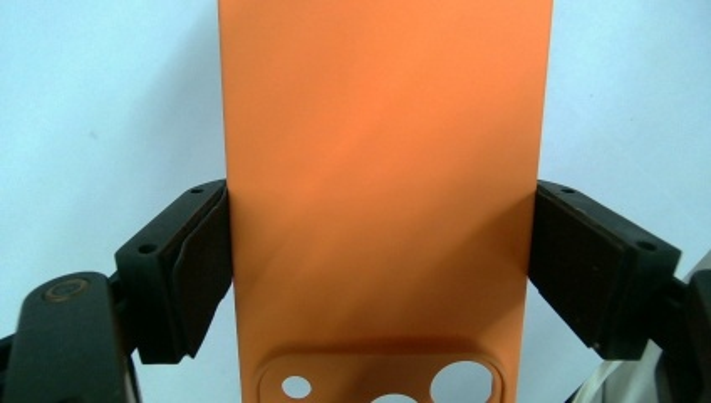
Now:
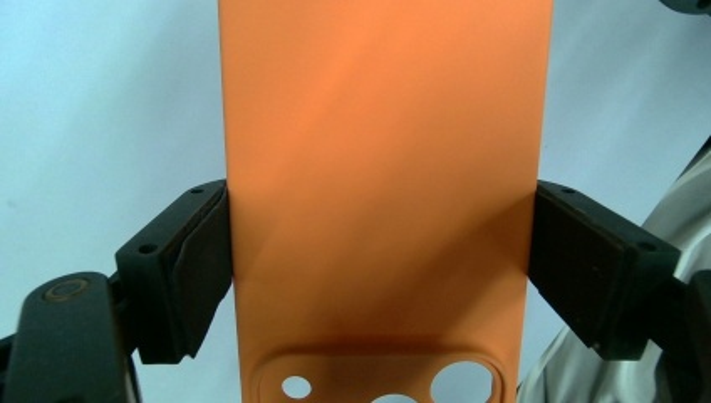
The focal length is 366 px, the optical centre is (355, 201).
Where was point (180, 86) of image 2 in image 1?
hidden
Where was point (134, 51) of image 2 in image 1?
out of view
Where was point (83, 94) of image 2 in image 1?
[168, 36]
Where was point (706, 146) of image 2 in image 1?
out of view
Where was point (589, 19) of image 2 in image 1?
out of view
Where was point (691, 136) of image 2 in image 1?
out of view
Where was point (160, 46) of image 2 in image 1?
out of view
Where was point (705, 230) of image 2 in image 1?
out of view
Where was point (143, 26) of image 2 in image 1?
out of view
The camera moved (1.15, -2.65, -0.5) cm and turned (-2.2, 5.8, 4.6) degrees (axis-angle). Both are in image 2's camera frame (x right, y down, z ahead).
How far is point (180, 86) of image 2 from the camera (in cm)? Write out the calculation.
Same point in image 1: hidden, so can't triangulate
Depth by eye ≈ 16.0 cm
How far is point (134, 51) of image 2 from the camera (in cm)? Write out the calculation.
Same point in image 1: out of view, so can't triangulate
Depth by eye ≈ 15.5 cm
